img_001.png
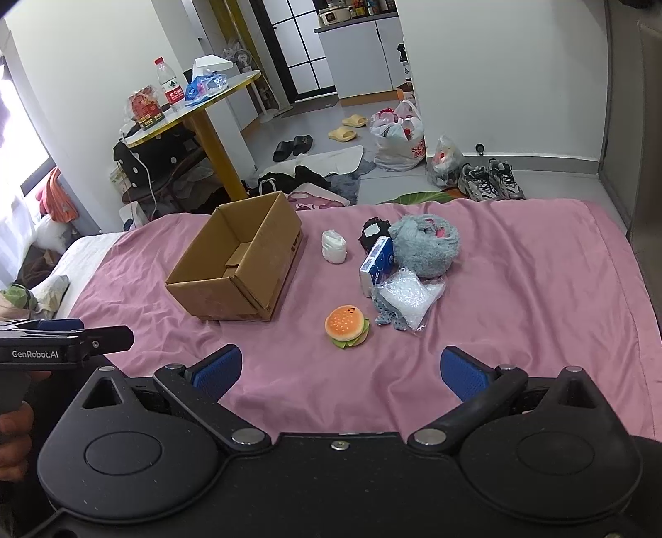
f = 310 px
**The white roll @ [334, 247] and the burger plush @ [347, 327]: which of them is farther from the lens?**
The white roll

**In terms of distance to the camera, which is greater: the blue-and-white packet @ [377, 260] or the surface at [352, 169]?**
The surface at [352, 169]

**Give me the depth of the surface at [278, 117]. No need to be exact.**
Approximately 2905 mm

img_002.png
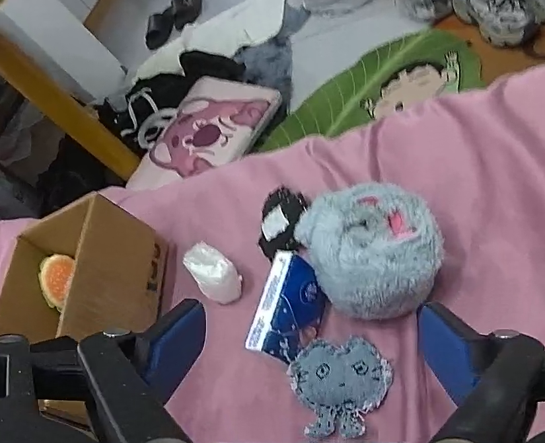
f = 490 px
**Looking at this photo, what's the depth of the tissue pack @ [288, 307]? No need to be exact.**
Approximately 325 mm

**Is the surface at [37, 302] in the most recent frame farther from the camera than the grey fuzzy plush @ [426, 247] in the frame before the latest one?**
Yes

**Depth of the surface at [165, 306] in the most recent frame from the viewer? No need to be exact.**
Approximately 456 mm

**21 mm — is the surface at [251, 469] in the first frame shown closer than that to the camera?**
No

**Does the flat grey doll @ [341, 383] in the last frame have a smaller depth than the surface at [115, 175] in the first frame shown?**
Yes

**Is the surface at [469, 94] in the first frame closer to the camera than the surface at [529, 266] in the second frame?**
No

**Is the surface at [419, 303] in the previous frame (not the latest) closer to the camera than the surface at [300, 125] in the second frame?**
Yes

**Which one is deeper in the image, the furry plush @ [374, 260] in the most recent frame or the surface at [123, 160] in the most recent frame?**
The surface at [123, 160] in the most recent frame

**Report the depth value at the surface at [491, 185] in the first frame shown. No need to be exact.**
Approximately 1091 mm

